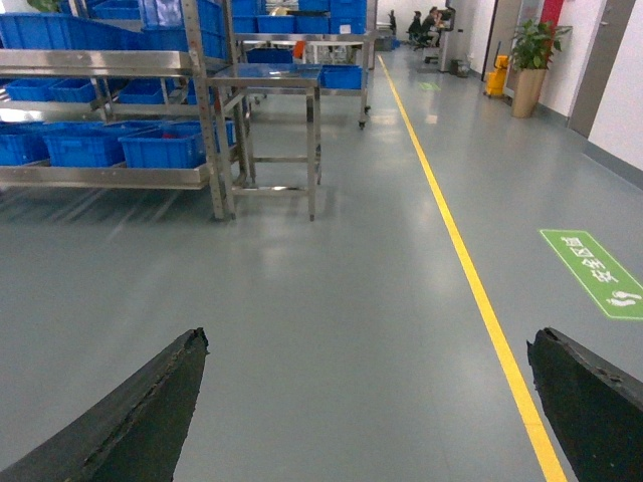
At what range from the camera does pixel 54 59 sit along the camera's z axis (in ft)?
5.864

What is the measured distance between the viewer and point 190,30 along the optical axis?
71.64 inches

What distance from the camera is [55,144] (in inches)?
81.83

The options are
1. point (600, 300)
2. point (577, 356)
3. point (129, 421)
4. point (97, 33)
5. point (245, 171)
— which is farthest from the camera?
point (245, 171)

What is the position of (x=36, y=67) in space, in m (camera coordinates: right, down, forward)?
(-1.299, -0.816, 1.806)

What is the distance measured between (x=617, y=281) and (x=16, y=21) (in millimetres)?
2946

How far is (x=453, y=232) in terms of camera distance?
223.3 cm

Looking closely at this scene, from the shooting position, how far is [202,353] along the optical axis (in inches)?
3.90

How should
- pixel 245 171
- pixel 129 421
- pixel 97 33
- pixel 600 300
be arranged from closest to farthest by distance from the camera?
pixel 129 421 → pixel 600 300 → pixel 97 33 → pixel 245 171

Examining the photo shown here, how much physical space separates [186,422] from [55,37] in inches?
91.07

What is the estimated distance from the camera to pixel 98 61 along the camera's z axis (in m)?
1.782

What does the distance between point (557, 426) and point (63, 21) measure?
7.573 ft

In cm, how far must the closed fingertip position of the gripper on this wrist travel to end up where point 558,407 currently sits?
4.6

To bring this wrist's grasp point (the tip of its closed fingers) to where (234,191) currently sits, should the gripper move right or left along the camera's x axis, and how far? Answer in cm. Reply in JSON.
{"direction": "left", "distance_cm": 53.2}

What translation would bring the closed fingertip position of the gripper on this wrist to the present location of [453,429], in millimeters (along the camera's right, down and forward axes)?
(364, 508, 1087)

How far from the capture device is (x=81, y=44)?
74.66 inches

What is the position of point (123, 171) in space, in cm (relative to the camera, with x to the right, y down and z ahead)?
(-104.2, -40.2, 205.7)

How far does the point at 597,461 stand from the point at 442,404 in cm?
129.9

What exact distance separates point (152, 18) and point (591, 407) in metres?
2.619

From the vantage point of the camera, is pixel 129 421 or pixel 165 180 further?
pixel 165 180

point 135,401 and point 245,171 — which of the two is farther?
point 245,171

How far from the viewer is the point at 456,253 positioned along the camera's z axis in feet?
6.702

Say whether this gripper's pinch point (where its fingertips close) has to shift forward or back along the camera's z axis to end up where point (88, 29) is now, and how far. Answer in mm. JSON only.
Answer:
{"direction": "forward", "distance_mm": 1841}

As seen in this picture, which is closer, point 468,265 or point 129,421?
point 129,421

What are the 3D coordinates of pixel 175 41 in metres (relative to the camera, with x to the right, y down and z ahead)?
(-0.827, -1.135, 2.190)

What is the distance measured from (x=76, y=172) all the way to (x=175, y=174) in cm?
51.5

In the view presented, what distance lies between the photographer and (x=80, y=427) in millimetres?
67
